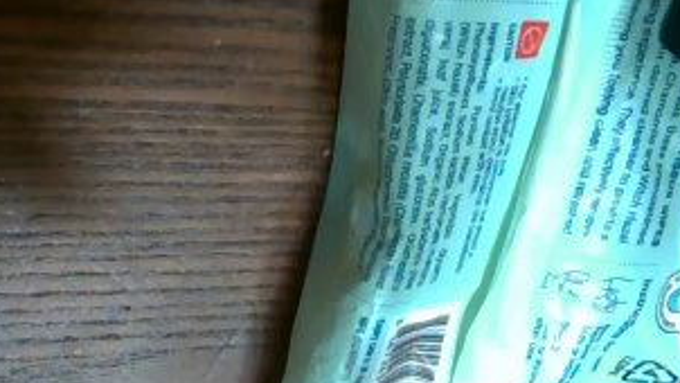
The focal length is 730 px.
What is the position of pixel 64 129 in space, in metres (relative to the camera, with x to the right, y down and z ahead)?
(-0.043, -0.010, 0.112)

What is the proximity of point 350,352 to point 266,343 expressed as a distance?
2.0 cm

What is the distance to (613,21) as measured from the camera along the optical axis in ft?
0.366

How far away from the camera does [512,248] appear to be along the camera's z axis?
0.405 ft

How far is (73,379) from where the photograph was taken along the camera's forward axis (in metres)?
0.128

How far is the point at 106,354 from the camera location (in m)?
0.128

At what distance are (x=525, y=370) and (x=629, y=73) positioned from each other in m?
0.054

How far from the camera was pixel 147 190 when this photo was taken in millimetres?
119

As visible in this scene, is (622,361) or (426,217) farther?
(622,361)

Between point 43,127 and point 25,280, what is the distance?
0.027 m

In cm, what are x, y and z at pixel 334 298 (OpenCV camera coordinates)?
(-0.1, 1.8, 12.4)

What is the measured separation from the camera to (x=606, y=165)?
0.121 m

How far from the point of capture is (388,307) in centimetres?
12.2

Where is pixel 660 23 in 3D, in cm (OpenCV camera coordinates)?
(4.7, -2.4, 11.3)

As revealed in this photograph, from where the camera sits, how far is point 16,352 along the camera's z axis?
12.3cm

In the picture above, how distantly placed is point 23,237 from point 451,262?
0.070 m

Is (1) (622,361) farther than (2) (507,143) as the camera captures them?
Yes

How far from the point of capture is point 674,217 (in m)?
0.126

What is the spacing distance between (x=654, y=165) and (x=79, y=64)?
9.1 cm
